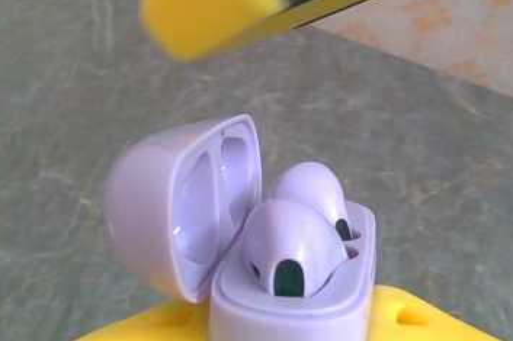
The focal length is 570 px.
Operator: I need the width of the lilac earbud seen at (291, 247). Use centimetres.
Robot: 1.3 cm.
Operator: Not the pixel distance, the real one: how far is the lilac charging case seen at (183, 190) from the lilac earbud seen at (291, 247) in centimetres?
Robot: 1.7 cm.
